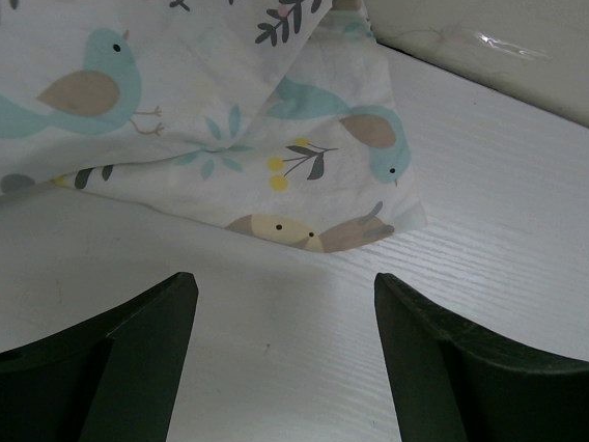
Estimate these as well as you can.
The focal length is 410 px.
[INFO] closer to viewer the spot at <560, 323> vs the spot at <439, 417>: spot at <439, 417>
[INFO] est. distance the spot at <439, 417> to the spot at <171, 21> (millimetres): 167
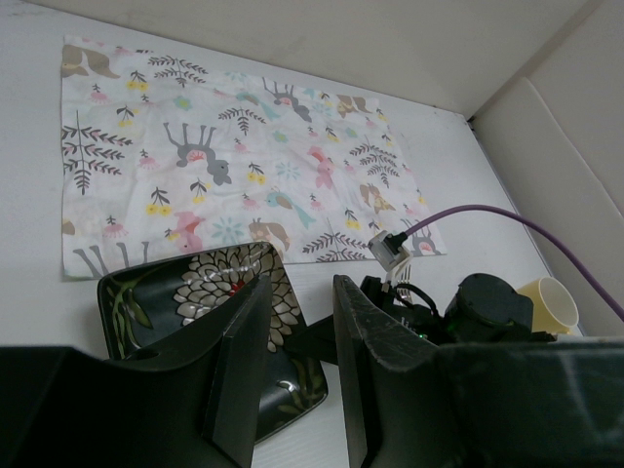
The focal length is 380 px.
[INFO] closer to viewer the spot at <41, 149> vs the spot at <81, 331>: spot at <81, 331>
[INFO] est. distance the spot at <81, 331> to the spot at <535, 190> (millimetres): 908
